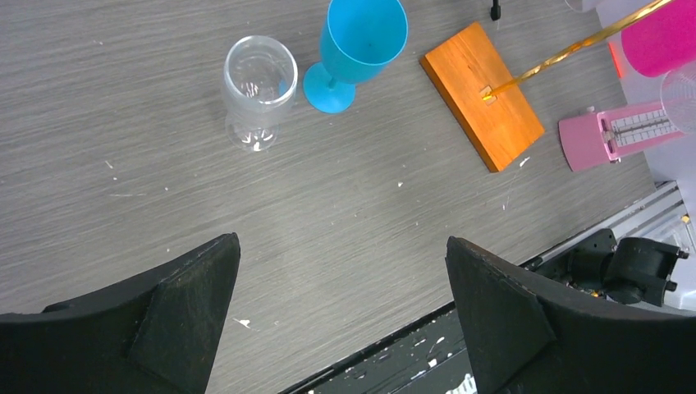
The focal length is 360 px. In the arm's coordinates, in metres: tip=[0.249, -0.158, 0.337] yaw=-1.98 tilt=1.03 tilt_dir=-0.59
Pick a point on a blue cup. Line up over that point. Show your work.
Blue cup: pixel (366, 26)
Spot straight below the gripper: (269, 243)
Error right in the picture ≈ 0.086 m
Error up in the picture ≈ 0.238 m
Picture right, in the arm's axes = (cos(yaw), sin(yaw)) = (cos(-1.98), sin(-1.98)) = (-0.398, -0.917)
Picture up, in the arm's axes = (-sin(yaw), cos(yaw)) = (0.917, -0.398)
Move = error right · picture right + error up · picture up = 0.086 · (-0.398, -0.917) + 0.238 · (0.917, -0.398) = (0.184, -0.174) m
Goal = tip + move = (0.249, -0.158) + (0.184, -0.174) = (0.433, -0.332) m
Distance to move = √(0.184² + (-0.174)²) = 0.253 m
Lined up already (within 0.02 m)? 0.253 ≥ 0.02, so no
